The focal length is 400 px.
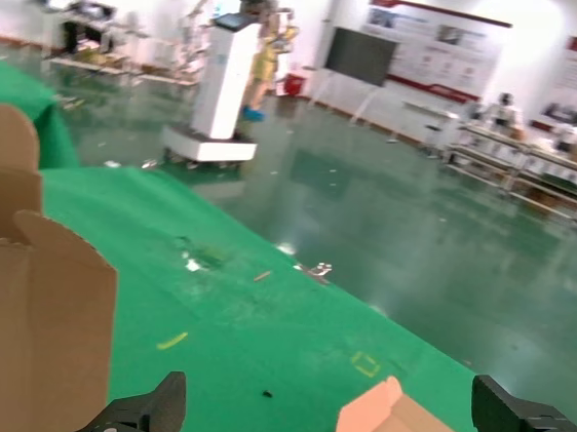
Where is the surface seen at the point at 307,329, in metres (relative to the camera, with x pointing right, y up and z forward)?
(0.030, -0.178, 0.631)

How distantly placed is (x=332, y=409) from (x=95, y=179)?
0.699 m

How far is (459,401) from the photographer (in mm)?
580

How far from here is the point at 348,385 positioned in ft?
1.789

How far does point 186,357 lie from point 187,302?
112 millimetres

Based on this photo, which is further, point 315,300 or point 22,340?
point 315,300

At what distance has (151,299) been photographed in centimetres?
58.6

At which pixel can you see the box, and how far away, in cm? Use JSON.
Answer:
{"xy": [395, 431], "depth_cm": 48.1}

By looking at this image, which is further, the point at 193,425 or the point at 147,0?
the point at 147,0

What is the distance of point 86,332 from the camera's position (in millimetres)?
222

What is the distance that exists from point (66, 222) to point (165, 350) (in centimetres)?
33.9

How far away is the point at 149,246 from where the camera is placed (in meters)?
0.708

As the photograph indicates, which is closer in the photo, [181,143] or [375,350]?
[375,350]

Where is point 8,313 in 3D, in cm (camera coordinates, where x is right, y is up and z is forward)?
(-15.1, -5.3, 22.2)

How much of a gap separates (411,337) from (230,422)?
38.1 centimetres

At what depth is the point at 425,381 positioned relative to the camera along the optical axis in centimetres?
60.1

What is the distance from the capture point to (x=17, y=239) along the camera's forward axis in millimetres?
214

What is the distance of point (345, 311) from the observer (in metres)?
0.710
